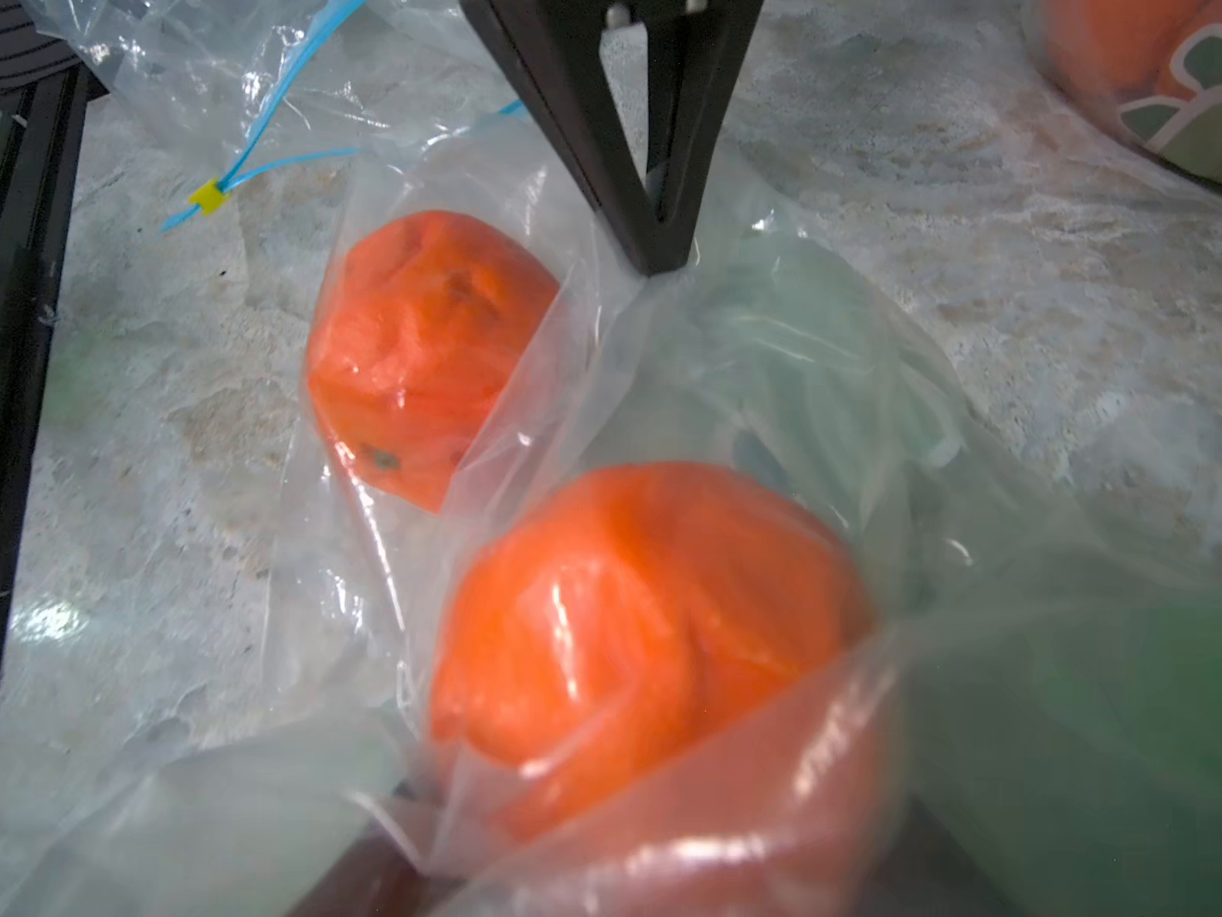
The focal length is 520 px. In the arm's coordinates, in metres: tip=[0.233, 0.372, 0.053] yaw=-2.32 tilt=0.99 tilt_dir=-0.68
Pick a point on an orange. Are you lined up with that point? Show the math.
Orange: at (439, 297)
Spot straight below the gripper: (664, 754)
Offset right in the picture ~ -0.058 m
Offset up in the picture ~ 0.102 m
Picture right, in the arm's axes = (cos(yaw), sin(yaw)) = (cos(-2.32), sin(-2.32)) = (-0.681, -0.732)
Picture up, in the arm's axes = (-sin(yaw), cos(yaw)) = (0.732, -0.681)
Move = offset right * picture right + offset up * picture up = -0.058 * (-0.681, -0.732) + 0.102 * (0.732, -0.681) = (0.114, -0.027) m
New position = tip + move = (0.233, 0.372) + (0.114, -0.027) = (0.347, 0.345) m
Distance to move = sqrt(0.114**2 + (-0.027)**2) = 0.117 m
Lined up (within 0.02 m)? 0.117 >= 0.02, so no
